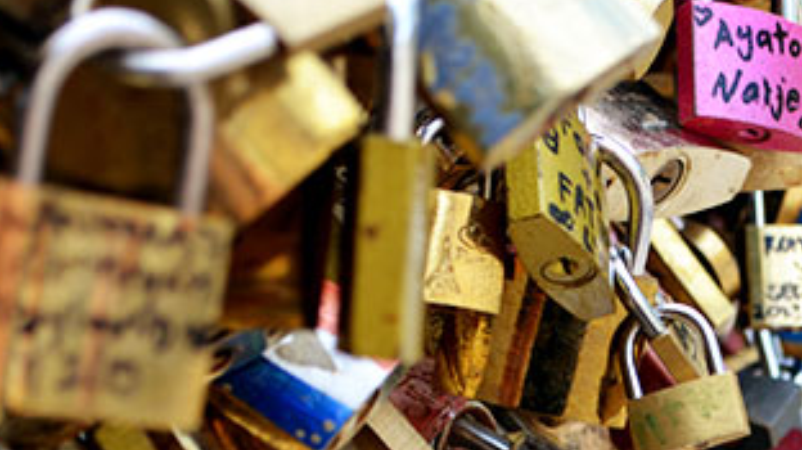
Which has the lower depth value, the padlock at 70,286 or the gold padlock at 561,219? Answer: The padlock.
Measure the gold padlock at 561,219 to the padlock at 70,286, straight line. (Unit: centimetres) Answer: 13.7 centimeters.
